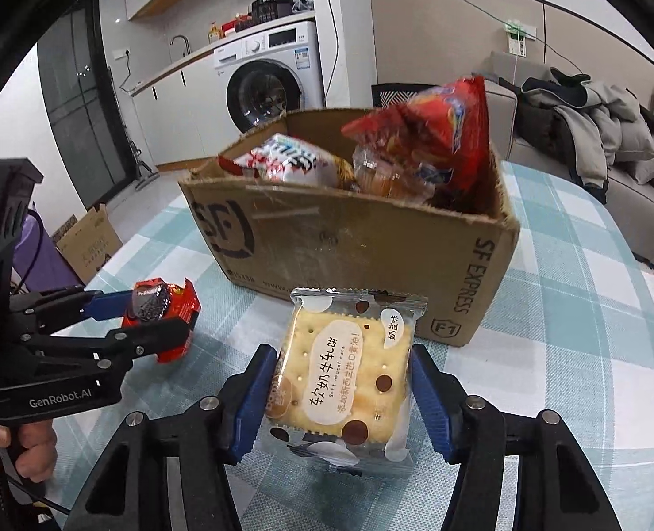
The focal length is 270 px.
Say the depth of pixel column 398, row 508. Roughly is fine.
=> 11 cm
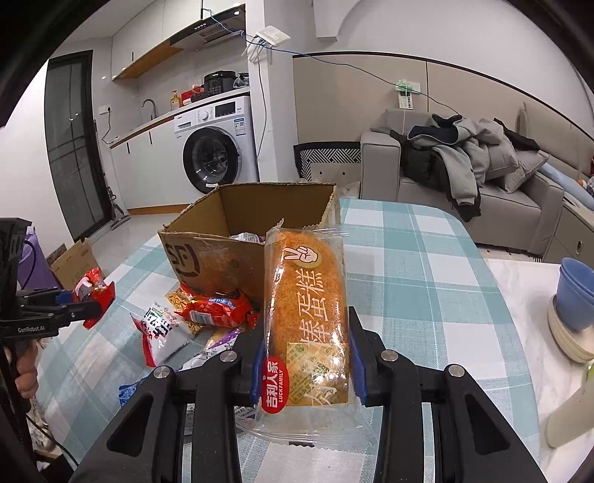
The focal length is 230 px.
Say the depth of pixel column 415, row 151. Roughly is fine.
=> 111 cm
